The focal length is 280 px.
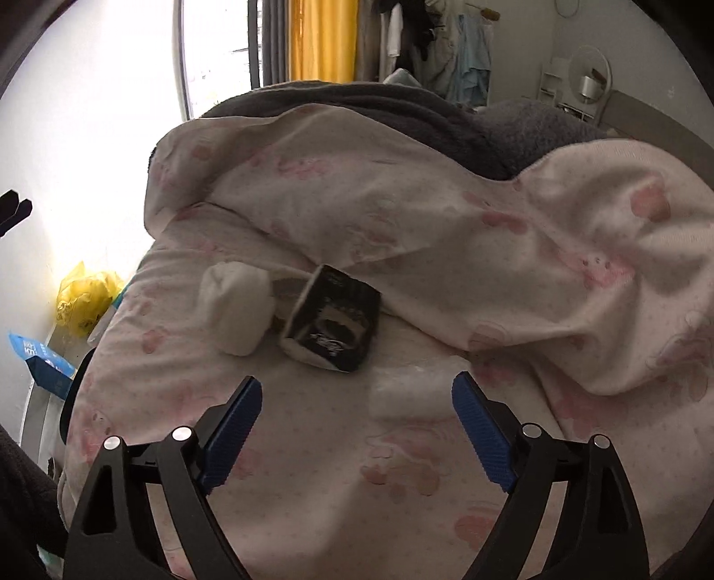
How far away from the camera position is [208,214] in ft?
1.067

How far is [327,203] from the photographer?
22.3cm

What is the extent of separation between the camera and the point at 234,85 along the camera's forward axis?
6.237ft

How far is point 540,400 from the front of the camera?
15.7cm

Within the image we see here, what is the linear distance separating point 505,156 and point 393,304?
0.605ft

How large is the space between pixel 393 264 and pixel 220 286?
128mm

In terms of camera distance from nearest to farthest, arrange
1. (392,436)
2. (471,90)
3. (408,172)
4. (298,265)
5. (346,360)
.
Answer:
(392,436)
(346,360)
(408,172)
(298,265)
(471,90)

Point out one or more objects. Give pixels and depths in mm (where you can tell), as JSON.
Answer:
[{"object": "black tissue pack", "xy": [333, 319], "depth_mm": 173}, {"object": "pink quilt", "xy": [446, 213], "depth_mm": 185}, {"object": "crumpled white tissue wad", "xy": [237, 308], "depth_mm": 153}, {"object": "pink-patterned bed sheet", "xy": [313, 446], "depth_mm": 140}, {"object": "flat white tissue", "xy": [410, 395], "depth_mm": 131}, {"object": "blue packet", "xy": [42, 364]}]

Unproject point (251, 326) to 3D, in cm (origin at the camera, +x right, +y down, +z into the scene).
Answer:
(-6.4, 1.6, 15.8)

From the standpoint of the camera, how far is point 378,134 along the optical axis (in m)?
0.255

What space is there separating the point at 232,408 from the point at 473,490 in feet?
0.457

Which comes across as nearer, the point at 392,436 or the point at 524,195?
the point at 392,436

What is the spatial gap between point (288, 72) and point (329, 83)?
1.553m

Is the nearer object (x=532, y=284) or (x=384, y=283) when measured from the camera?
(x=532, y=284)

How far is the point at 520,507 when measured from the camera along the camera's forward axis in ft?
0.135

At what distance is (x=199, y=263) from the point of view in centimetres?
24.2

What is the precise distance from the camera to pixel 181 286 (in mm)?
224

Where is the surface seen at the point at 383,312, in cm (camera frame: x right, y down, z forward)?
(2.2, 1.0, 22.3)
